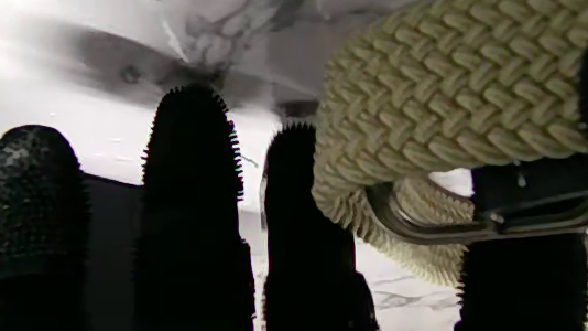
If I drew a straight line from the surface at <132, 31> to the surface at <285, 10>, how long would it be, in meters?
0.032 m

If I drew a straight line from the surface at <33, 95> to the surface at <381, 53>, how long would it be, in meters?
0.088 m

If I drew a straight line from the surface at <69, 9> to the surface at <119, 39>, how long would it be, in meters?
0.012 m

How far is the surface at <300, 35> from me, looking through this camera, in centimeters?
12.1 cm

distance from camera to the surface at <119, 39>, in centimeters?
12.3 cm

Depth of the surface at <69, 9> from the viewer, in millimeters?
114 mm

